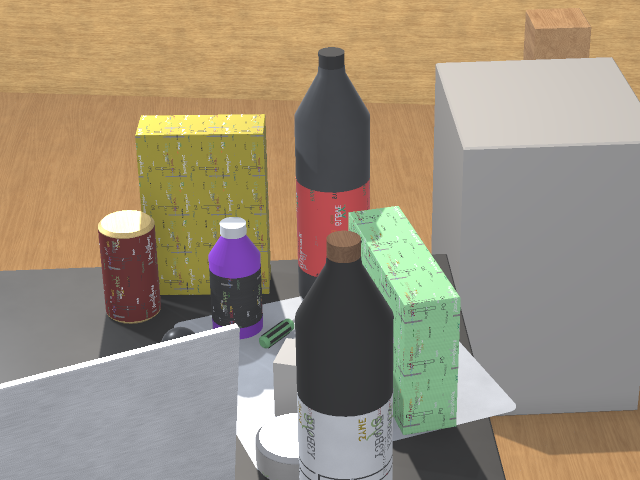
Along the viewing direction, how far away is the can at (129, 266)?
5.6 feet
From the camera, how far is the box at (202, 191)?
5.7 feet
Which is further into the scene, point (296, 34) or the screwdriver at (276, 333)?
Point (296, 34)
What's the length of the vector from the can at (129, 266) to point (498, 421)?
5.3 feet
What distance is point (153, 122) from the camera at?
5.7 feet
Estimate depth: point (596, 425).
10.3 feet
